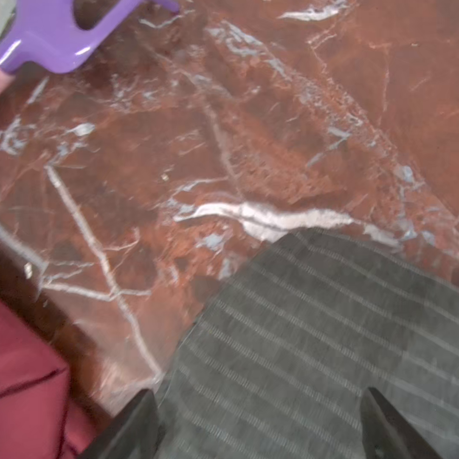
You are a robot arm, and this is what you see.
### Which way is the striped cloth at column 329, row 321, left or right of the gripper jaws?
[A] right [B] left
[A]

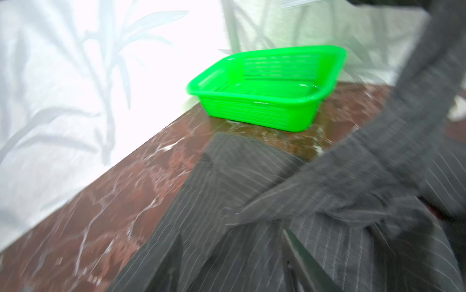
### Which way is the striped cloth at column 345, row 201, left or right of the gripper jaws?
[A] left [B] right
[B]

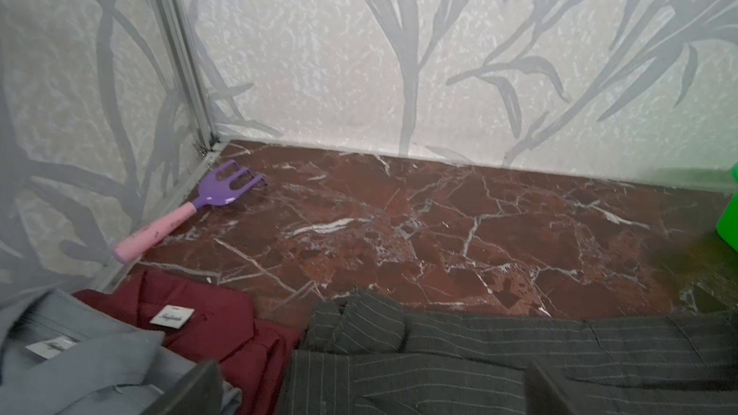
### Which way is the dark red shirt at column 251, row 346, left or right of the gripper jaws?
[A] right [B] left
[B]

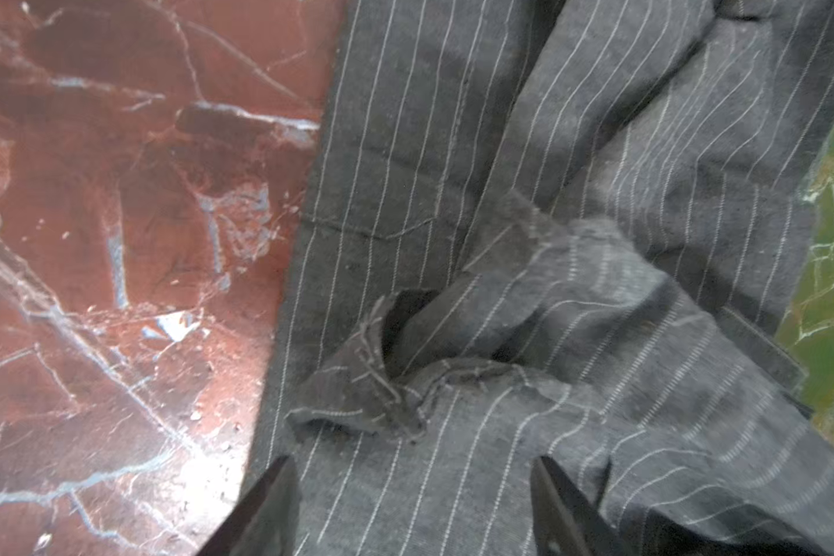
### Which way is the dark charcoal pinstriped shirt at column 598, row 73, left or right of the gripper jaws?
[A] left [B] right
[B]

